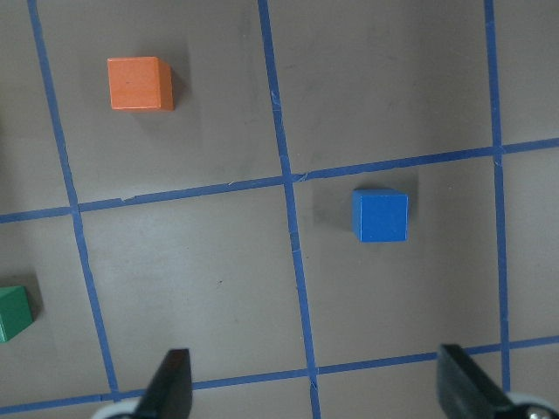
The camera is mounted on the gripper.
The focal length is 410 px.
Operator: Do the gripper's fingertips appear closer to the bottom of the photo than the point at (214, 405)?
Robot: no
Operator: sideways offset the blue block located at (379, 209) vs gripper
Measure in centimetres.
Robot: right: 8.7 centimetres
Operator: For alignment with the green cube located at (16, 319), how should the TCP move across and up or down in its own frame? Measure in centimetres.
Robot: left: 31.3 centimetres, then down: 9.9 centimetres
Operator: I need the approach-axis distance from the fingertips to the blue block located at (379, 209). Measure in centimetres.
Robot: 26.0 centimetres
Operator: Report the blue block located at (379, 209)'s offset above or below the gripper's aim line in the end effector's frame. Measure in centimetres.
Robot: up: 3.0 centimetres
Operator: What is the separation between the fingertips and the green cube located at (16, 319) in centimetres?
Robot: 43.7 centimetres
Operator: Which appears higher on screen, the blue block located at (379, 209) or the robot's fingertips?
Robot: the blue block located at (379, 209)
